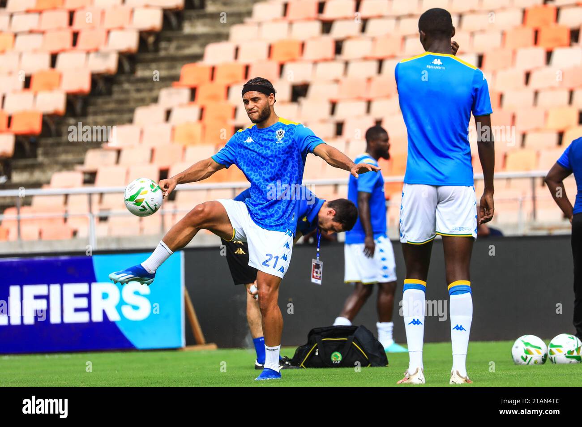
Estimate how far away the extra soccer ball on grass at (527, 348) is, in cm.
765.2
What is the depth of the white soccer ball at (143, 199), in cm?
674.2
